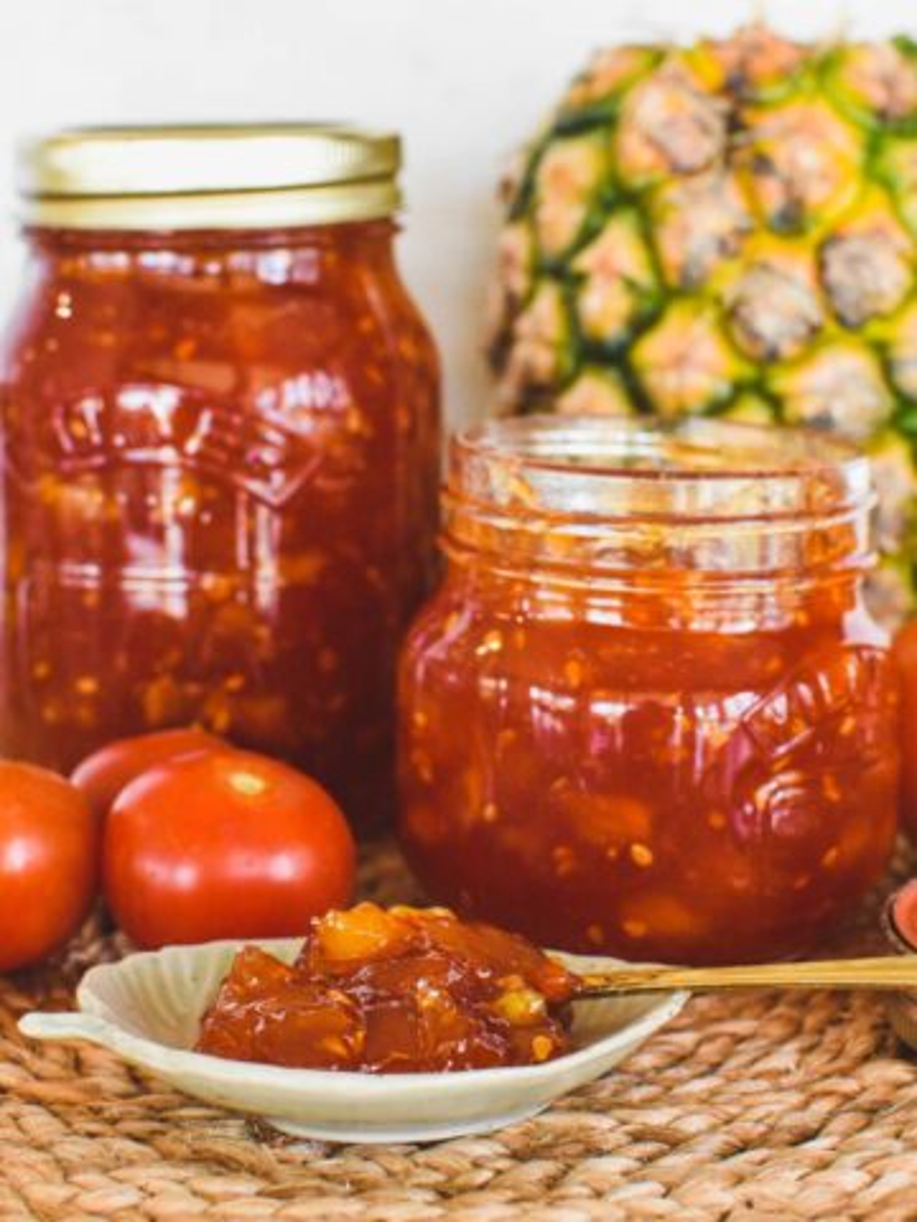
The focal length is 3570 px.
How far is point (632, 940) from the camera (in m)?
0.66
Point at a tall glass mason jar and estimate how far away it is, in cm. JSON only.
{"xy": [650, 688], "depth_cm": 65.5}
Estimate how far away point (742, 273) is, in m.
0.74
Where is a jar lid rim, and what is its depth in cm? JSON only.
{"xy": [658, 446], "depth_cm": 72.3}
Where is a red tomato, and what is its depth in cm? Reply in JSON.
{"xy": [225, 851], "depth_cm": 66.2}
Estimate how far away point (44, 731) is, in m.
0.74
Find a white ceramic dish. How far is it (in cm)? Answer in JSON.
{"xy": [332, 1098], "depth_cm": 58.3}
